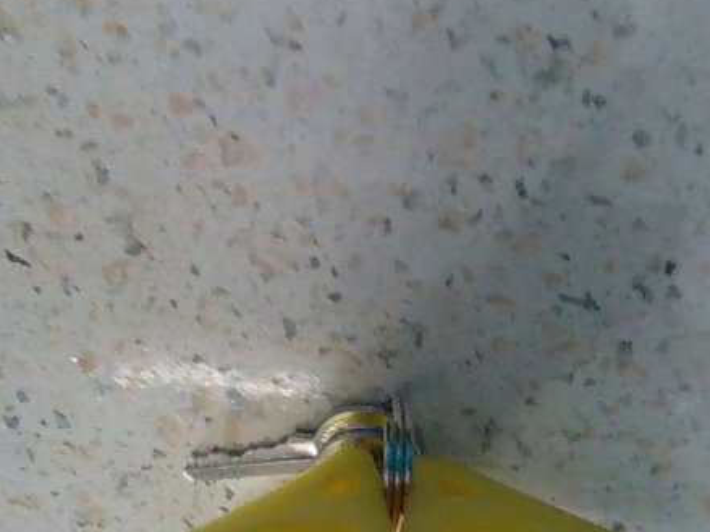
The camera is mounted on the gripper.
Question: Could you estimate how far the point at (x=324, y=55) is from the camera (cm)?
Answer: 8.2 cm, roughly.

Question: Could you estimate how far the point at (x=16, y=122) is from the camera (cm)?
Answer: 9.5 cm, roughly.

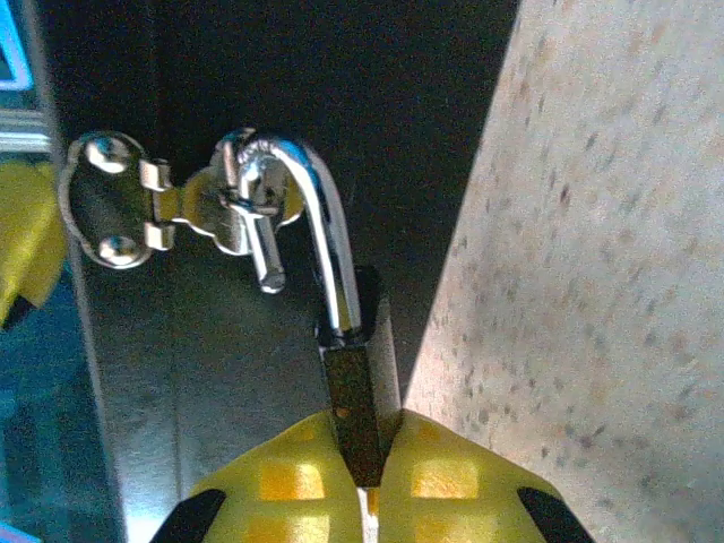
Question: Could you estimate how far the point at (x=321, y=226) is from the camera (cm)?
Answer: 7.1 cm, roughly.

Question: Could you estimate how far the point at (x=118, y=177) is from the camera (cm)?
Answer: 8.3 cm, roughly.

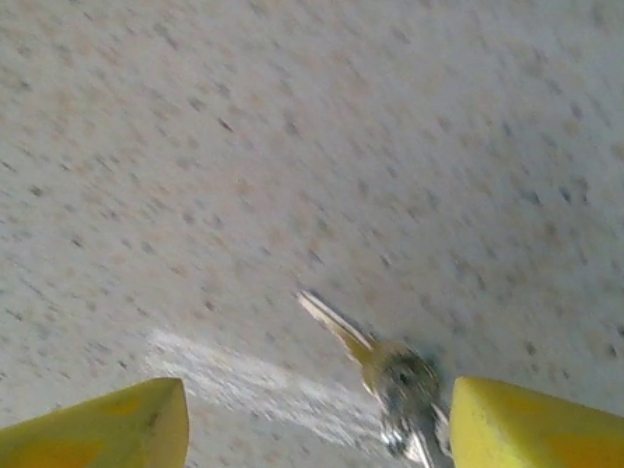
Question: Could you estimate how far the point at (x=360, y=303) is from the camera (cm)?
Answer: 15.2 cm, roughly.

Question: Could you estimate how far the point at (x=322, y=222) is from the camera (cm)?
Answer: 15.3 cm, roughly.

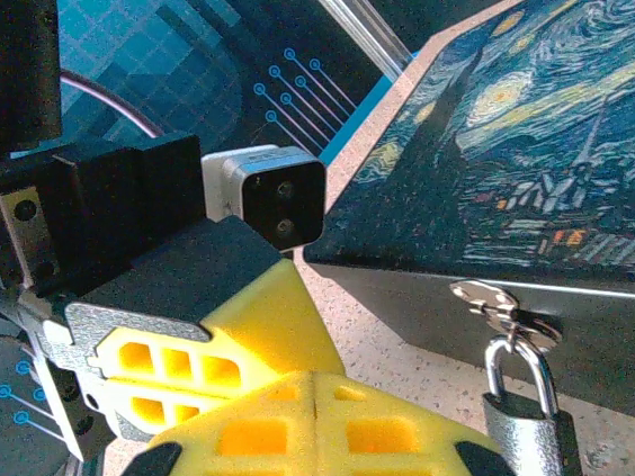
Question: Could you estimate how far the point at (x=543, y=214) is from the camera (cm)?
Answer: 12.5 cm, roughly.

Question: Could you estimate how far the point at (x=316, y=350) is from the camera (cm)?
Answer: 11.6 cm, roughly.

